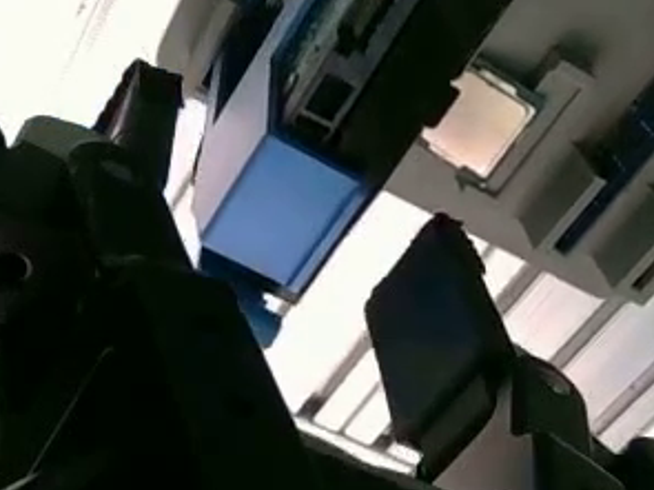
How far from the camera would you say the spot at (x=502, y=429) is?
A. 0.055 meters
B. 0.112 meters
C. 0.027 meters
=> B
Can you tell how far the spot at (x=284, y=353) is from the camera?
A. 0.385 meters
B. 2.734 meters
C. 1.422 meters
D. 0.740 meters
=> A
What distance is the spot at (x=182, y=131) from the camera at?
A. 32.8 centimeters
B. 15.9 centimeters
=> A
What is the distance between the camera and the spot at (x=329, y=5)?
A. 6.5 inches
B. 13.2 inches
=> A
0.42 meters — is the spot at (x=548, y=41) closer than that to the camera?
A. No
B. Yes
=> B
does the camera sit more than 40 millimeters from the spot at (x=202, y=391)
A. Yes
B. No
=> A
